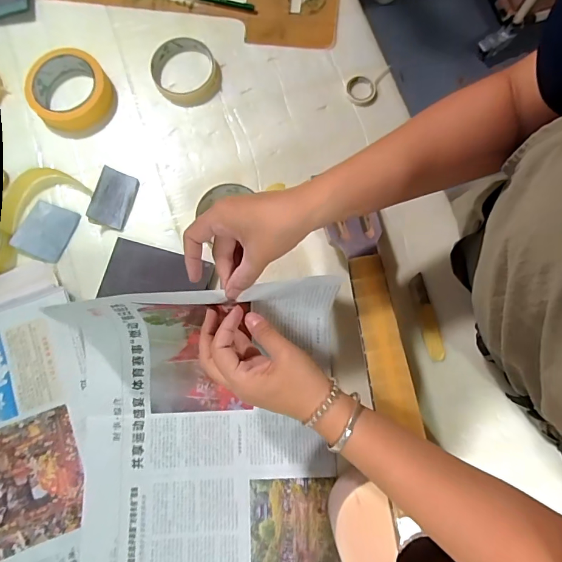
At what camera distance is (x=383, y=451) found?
0.30 meters

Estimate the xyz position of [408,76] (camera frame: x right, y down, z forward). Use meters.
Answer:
(0.456, -0.734, 1.398)

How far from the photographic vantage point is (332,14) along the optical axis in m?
0.52

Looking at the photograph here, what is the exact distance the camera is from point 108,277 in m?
0.45

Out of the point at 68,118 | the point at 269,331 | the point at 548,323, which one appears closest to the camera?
the point at 548,323

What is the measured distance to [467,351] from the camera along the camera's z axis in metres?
0.44

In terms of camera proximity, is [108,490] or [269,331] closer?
[269,331]

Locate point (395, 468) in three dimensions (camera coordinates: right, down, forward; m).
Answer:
(0.085, 0.139, 0.289)

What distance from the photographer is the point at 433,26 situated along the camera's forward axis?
132.5 centimetres

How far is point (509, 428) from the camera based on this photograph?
0.43 metres

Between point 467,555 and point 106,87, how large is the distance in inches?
23.96

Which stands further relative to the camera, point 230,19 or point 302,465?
point 230,19

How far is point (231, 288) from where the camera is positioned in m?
0.35

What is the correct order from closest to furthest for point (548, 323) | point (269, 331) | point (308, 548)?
point (548, 323)
point (269, 331)
point (308, 548)

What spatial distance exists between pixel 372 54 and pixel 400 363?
0.40 metres

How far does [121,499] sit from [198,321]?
0.20 meters

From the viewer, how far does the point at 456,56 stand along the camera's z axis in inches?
52.81

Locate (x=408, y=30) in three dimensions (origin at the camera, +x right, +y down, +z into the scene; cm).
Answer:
(44.0, -86.4, 134.3)

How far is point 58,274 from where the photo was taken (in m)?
0.47

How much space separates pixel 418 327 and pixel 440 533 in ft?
0.72

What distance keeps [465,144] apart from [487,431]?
0.31 m

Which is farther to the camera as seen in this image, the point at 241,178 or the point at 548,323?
the point at 241,178

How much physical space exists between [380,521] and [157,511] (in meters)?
0.23
